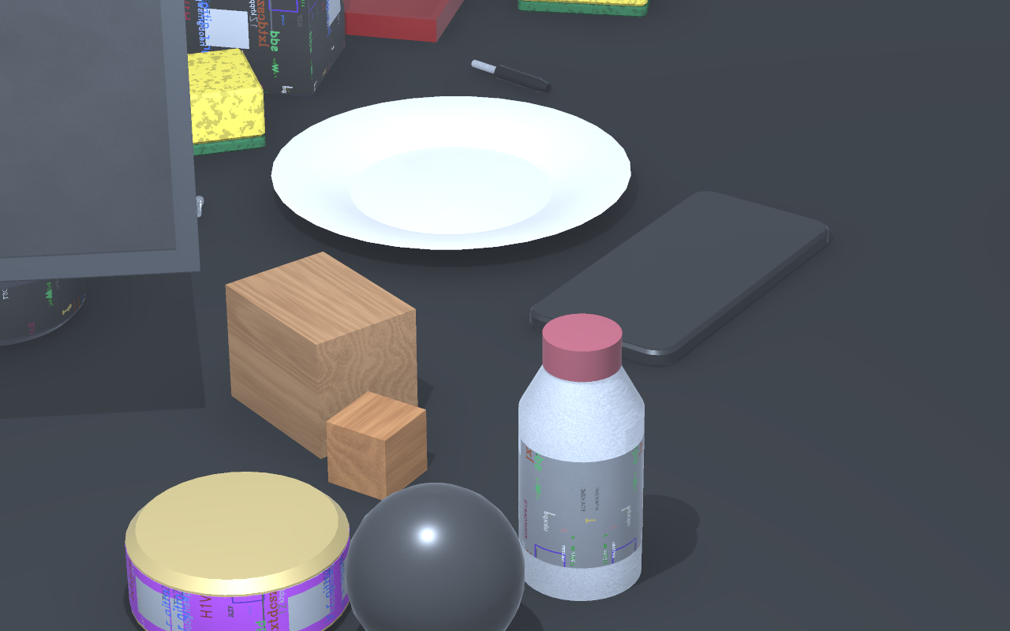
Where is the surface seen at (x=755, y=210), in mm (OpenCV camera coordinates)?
(120, -50, 1414)

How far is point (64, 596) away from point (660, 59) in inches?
22.95

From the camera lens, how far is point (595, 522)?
3.659 ft

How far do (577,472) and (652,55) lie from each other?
0.54 metres

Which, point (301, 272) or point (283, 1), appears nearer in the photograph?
point (301, 272)

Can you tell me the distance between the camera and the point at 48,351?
1.31m

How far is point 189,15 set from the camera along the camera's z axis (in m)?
1.55

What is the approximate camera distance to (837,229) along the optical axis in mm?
1414

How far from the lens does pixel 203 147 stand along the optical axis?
1.49 metres

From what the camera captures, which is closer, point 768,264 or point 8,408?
point 8,408

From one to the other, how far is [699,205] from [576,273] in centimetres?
8.2

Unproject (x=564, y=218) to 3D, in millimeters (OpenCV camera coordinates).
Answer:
(28, -46, 1397)

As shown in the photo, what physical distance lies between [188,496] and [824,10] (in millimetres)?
652

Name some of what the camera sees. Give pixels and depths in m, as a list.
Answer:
- plug [514,76]: 1.564 m
- can [238,556]: 1.096 m

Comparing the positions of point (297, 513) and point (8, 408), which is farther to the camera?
point (8, 408)

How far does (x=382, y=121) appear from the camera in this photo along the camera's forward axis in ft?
4.91

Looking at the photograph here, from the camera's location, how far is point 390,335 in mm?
1225

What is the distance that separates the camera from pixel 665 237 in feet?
4.56
